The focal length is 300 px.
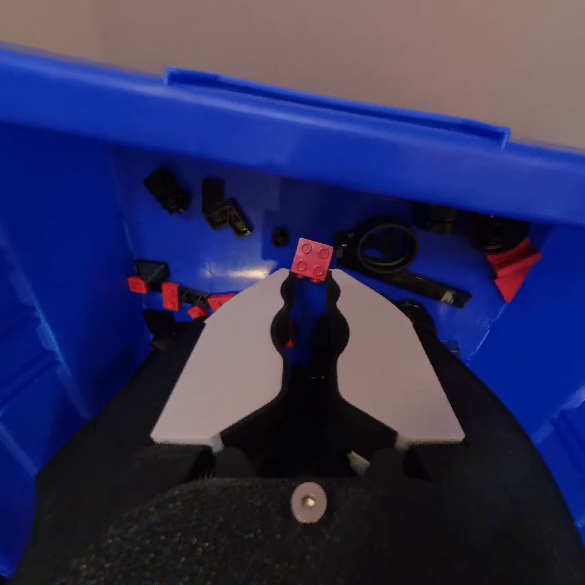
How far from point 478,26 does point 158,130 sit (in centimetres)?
9.9

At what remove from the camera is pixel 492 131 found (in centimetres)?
6.5

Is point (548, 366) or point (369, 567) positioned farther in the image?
point (548, 366)

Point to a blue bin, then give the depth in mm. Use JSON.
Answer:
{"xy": [305, 135], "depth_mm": 68}

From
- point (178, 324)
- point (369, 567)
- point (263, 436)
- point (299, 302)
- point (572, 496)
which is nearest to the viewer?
point (369, 567)

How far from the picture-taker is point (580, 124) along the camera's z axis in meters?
0.095

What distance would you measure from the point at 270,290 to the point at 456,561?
3.36 inches

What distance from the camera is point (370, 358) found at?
0.268 ft

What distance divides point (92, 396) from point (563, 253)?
0.708ft

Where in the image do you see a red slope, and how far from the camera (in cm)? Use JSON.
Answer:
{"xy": [512, 268], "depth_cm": 11.5}

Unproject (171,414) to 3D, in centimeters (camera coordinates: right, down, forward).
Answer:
(-2.7, 2.7, 7.0)

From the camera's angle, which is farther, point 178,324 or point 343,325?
point 178,324

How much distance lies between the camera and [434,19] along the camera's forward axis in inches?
3.56

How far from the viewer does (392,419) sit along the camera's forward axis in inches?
2.58

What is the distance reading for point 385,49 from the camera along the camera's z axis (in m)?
0.097

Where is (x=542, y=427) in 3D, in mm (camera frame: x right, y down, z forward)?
(94, 51, 107)

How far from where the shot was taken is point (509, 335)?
130mm

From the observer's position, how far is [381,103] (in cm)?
10.5

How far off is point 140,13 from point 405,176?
0.109 m
